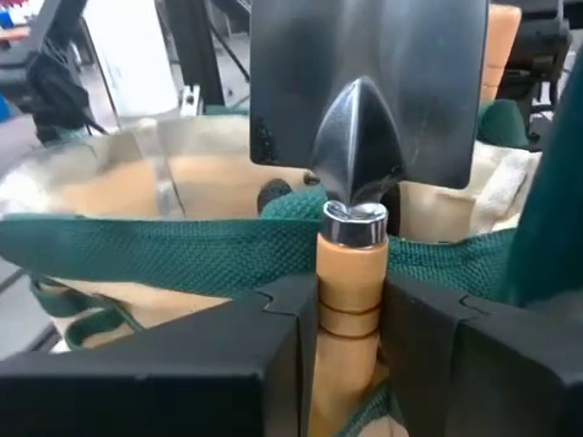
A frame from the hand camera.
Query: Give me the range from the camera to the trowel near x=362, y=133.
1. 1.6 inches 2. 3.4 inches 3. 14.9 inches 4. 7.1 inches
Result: 2
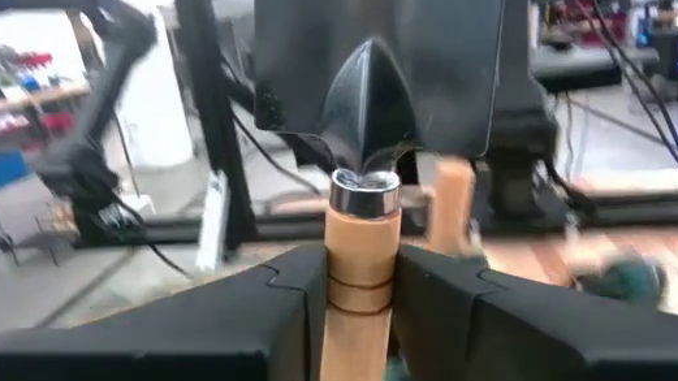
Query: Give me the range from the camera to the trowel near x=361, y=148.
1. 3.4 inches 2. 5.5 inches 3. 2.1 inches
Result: 1
